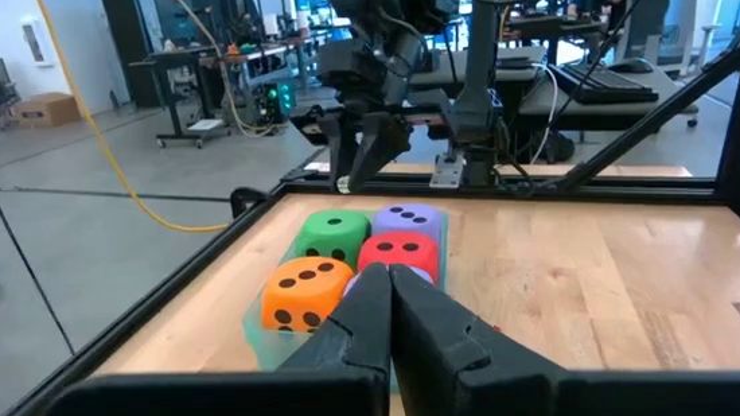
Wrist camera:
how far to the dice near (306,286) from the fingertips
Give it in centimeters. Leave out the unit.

31.2

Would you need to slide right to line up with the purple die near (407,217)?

Yep

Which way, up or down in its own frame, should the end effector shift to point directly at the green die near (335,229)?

down

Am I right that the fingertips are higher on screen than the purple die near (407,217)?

Nope

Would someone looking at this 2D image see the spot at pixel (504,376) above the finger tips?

Nope

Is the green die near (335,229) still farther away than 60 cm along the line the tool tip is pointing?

Nope

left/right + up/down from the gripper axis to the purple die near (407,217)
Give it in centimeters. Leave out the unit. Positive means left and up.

[-6.3, -14.6]

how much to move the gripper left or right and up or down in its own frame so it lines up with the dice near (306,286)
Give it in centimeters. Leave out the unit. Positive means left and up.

[4.9, -15.9]

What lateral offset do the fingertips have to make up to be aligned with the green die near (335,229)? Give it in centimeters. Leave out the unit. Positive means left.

2.5

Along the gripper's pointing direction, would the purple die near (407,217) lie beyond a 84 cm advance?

Nope

